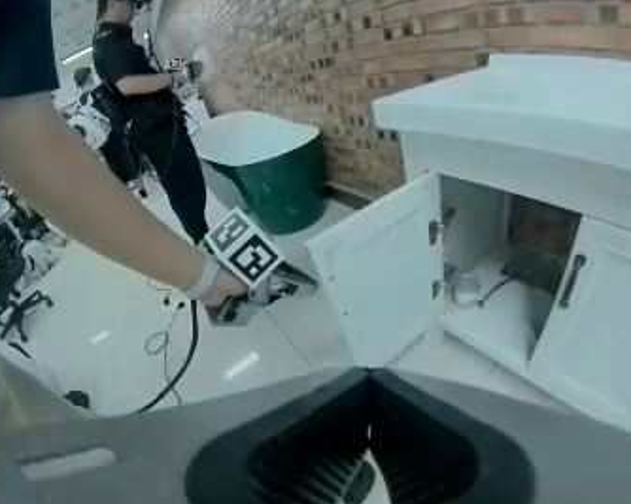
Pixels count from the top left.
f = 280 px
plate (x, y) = Not in the image.
lens-to-spot at pixel <546, 223> distance (centimeters) = 74
distance from camera to the open door (centimeters) = 52
more distant: the spot at pixel <563, 372> or the spot at pixel <550, 267> = spot at pixel <550, 267>
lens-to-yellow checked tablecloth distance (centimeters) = Can't see any yellow checked tablecloth.
